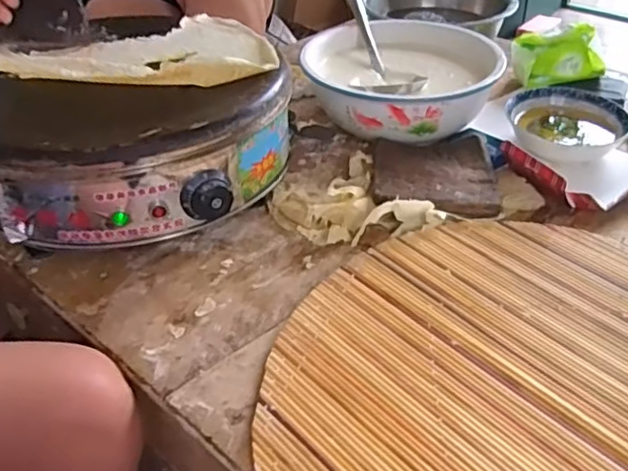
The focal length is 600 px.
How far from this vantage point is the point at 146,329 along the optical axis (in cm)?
60.4

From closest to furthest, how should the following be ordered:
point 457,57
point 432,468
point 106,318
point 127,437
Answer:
point 432,468, point 127,437, point 106,318, point 457,57

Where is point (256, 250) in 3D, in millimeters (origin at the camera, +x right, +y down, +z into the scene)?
(-61, 15, 690)

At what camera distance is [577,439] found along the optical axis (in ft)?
1.497

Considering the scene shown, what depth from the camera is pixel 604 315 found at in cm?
54.8

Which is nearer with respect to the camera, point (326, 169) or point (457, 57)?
point (326, 169)

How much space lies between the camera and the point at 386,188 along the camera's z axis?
0.701 meters

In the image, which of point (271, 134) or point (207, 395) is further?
point (271, 134)

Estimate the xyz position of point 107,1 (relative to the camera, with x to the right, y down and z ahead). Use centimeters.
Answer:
(-41.6, -47.9, 125.6)

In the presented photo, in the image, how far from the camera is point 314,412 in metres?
0.501

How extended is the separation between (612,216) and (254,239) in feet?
1.397

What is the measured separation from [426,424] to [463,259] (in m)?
0.202

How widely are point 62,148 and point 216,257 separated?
188 millimetres

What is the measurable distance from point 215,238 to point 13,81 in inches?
11.24

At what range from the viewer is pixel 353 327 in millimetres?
570

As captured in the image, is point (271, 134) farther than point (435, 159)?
No

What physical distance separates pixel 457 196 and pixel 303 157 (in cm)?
24.7

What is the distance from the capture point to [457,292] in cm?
59.3

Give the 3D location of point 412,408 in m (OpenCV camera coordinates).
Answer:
(0.081, 0.139, 0.495)

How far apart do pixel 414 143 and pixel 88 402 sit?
0.502m

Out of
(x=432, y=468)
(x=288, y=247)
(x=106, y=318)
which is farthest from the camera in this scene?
(x=288, y=247)

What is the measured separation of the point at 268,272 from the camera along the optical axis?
660mm

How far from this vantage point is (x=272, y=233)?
2.336 ft
